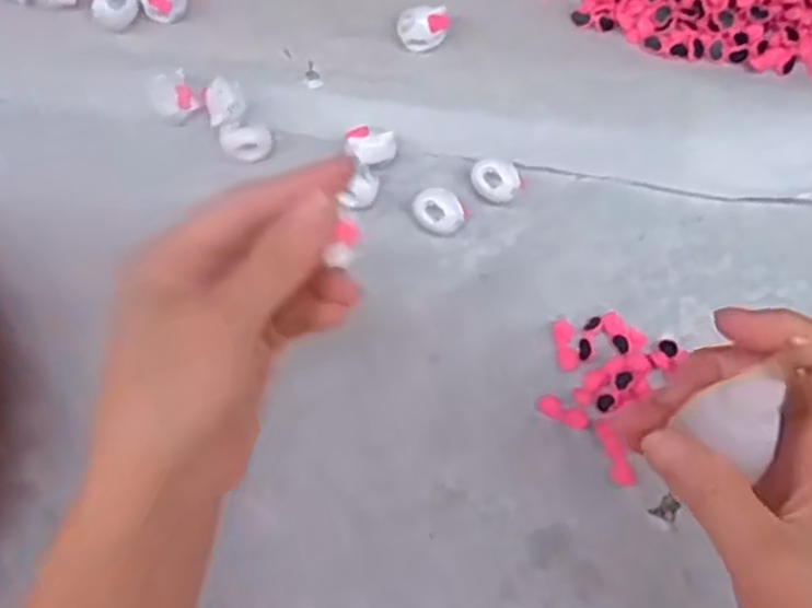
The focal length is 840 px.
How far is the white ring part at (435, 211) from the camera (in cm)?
41.6
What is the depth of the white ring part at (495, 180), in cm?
42.3
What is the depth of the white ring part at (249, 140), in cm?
42.5
